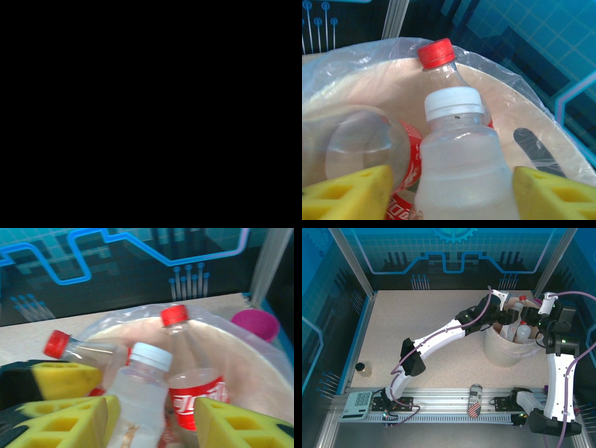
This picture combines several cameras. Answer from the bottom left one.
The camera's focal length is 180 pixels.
[INFO] the red-capped bottle at (176, 319) up/down from approach axis (gripper frame): 9mm up.
[INFO] L/R offset to the bin at (257, 365): 102mm right.
[INFO] depth at the red-capped bottle at (176, 319): 185mm.
[INFO] tool tip to the bin at (257, 365) along axis: 72mm.
